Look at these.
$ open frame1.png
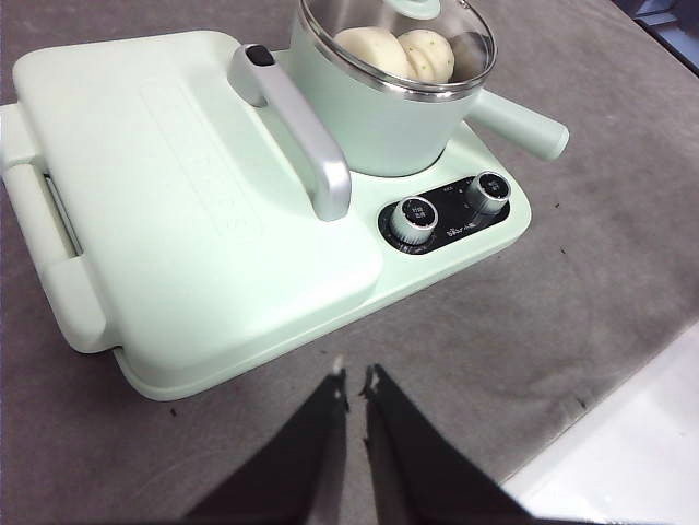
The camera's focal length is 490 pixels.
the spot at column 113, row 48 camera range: 353 mm
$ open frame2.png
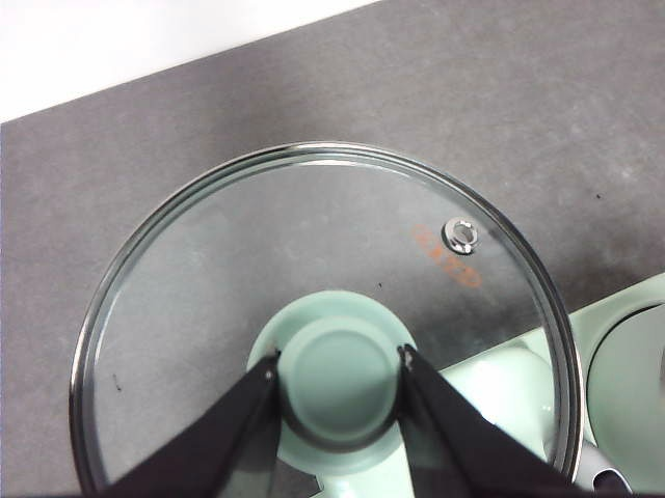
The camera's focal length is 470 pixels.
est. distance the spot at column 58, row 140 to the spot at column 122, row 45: 110 mm
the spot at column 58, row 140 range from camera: 450 mm
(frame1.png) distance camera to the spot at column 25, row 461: 286 mm
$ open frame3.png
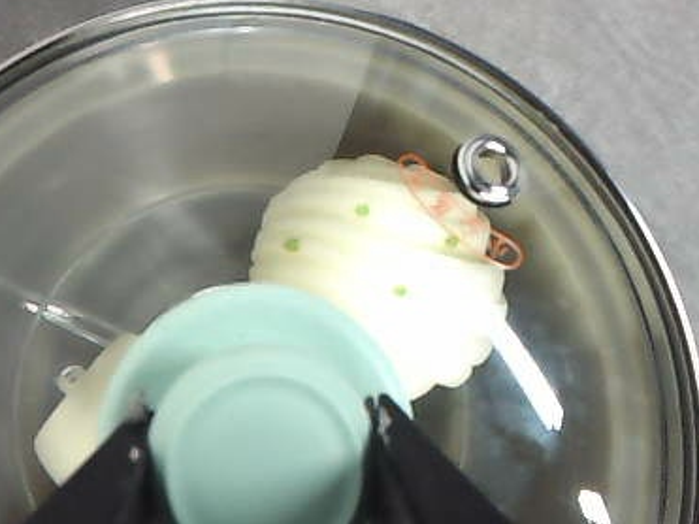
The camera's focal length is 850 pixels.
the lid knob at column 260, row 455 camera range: 101 mm
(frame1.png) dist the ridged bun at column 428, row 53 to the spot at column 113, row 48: 235 mm
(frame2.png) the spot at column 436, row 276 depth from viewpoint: 413 mm
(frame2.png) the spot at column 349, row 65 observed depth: 487 mm
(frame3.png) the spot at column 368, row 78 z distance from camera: 163 mm
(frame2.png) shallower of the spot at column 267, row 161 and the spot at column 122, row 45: the spot at column 267, row 161
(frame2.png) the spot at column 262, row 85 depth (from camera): 476 mm
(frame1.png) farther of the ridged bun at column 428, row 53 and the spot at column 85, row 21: the spot at column 85, row 21
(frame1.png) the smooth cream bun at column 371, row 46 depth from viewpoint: 380 mm
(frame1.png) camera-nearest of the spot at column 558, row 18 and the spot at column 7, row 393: the spot at column 7, row 393
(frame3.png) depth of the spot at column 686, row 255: 318 mm
